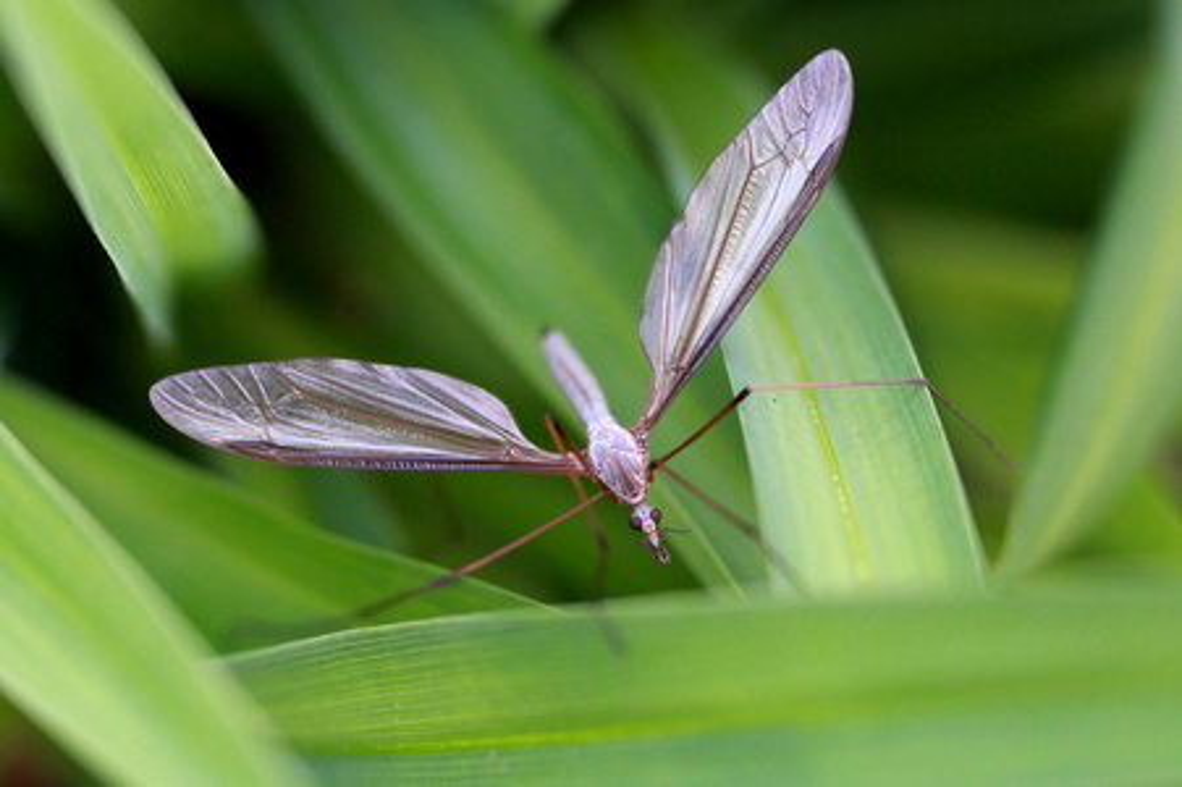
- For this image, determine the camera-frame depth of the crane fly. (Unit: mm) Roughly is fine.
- roughly 93 mm
